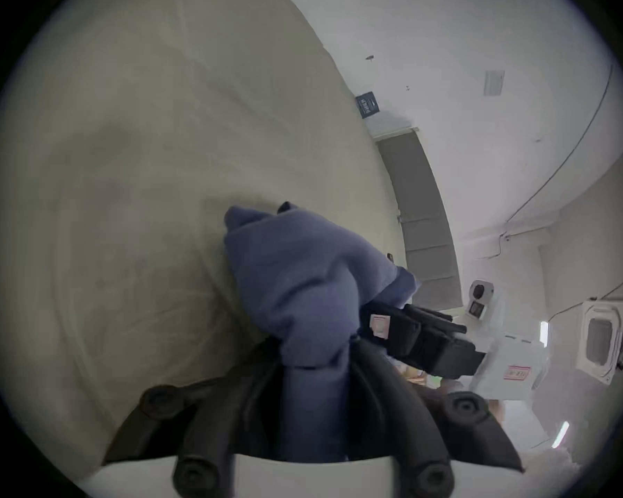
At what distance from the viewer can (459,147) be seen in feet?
4.008

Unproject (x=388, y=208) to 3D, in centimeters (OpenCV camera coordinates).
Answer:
(29.3, -15.6, 70.6)

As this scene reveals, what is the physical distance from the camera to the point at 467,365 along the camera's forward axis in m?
0.103

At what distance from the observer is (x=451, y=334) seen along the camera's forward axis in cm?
11.9

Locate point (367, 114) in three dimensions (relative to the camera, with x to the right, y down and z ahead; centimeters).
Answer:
(35.1, -85.2, 102.4)

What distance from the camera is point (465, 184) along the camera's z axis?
1.776 metres

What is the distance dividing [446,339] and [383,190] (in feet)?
2.353

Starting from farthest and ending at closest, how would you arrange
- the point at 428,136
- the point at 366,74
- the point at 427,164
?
the point at 428,136 > the point at 427,164 > the point at 366,74

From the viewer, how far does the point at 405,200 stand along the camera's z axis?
3.275 ft

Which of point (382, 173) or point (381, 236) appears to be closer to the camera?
point (381, 236)

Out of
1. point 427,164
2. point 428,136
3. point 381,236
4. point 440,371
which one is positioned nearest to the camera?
point 440,371

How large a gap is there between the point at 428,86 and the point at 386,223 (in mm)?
973

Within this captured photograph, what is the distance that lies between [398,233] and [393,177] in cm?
41.7

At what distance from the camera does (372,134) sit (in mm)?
1196

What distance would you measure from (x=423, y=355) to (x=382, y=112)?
4.404 ft

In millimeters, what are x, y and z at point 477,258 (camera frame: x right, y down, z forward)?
(3671, 225, 3347)

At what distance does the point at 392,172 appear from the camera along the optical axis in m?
1.058

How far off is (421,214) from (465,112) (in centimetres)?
89.7

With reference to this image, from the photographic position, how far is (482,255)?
3299 mm

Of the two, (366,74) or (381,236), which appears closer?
(381,236)

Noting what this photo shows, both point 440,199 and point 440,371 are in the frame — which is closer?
point 440,371

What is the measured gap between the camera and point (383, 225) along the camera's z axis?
1.848ft

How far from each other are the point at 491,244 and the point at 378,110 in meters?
4.358
